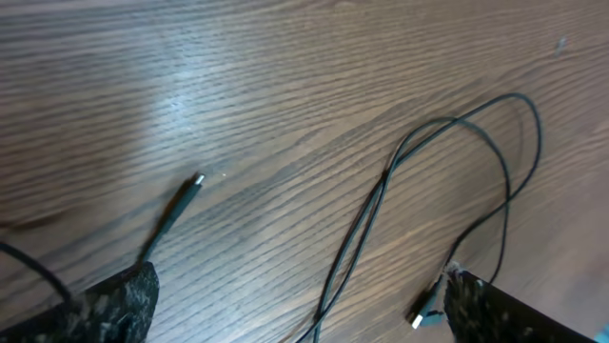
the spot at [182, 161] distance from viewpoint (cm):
18.5
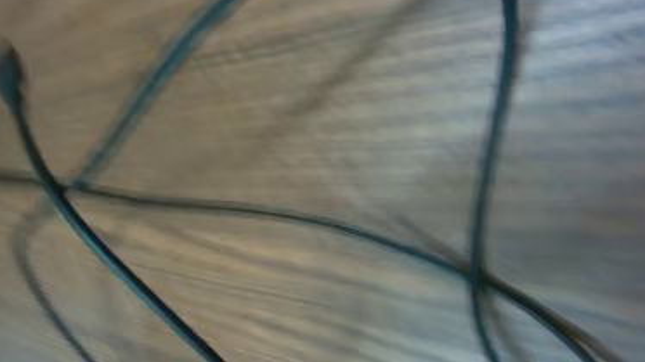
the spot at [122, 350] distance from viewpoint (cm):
31.2
